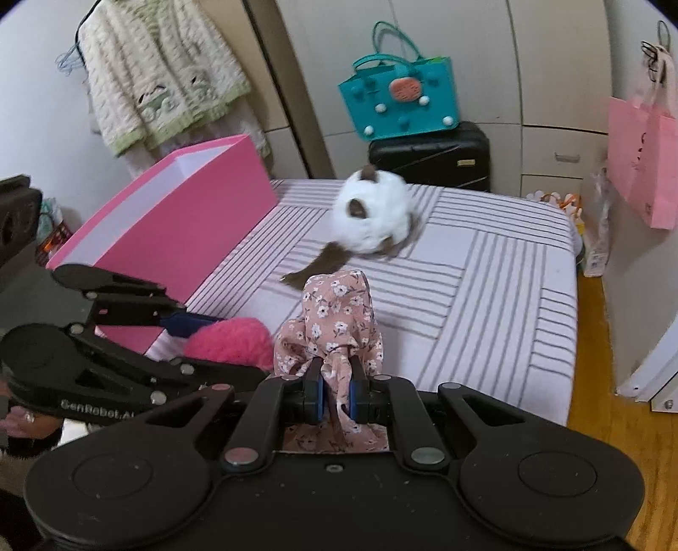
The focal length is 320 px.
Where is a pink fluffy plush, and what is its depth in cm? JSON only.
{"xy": [241, 341], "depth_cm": 17.1}
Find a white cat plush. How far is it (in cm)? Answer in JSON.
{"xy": [373, 205], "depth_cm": 25.4}
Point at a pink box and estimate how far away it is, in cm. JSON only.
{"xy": [177, 221], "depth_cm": 29.8}
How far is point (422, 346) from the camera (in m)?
0.219
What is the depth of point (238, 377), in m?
0.158
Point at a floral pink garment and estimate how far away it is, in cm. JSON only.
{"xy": [335, 328], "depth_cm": 13.7}
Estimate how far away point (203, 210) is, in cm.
32.4
